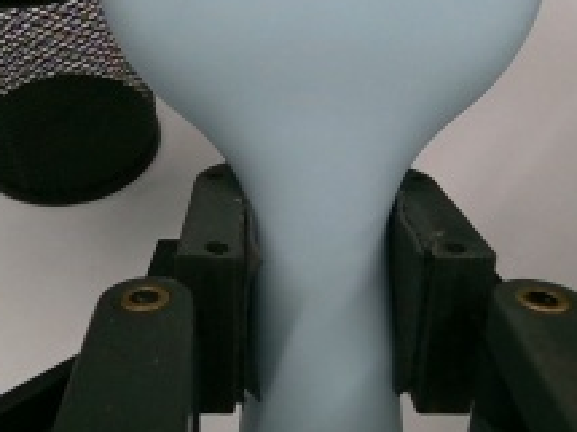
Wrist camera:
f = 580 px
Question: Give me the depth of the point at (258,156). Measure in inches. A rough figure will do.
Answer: 4 inches.

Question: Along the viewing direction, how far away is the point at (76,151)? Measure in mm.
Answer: Around 228 millimeters.

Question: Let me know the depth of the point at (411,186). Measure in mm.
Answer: Estimated at 107 millimeters.

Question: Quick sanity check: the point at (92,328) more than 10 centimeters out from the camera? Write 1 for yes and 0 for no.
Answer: 0

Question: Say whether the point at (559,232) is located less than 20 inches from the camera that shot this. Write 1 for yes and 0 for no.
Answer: 1

